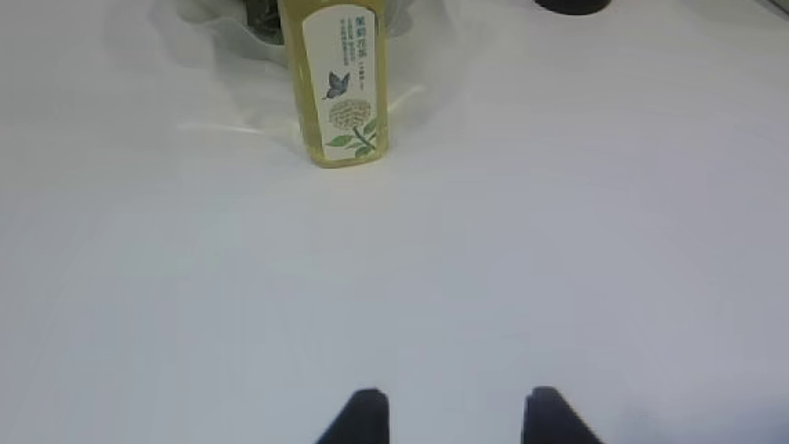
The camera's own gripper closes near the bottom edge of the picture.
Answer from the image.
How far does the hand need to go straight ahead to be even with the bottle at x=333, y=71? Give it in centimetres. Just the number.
33.7
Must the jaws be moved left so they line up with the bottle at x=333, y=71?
yep
